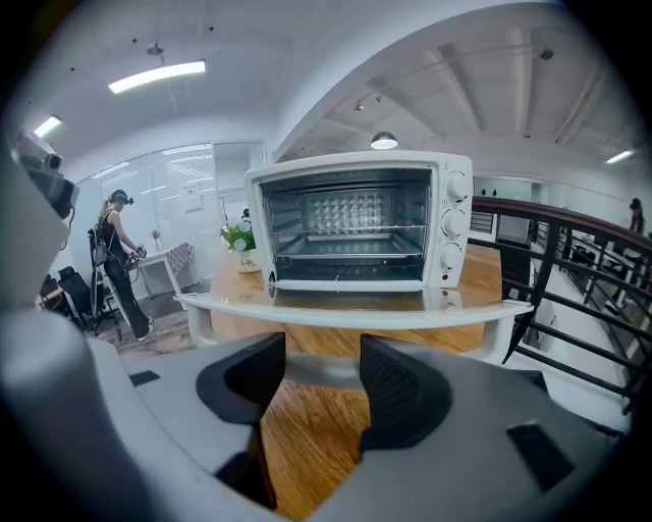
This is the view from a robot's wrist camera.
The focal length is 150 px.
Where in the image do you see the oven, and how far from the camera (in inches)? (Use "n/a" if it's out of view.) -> (357, 229), 19.4 in
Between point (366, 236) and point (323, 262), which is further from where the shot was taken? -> Point (366, 236)
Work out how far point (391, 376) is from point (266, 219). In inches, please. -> 12.5 in
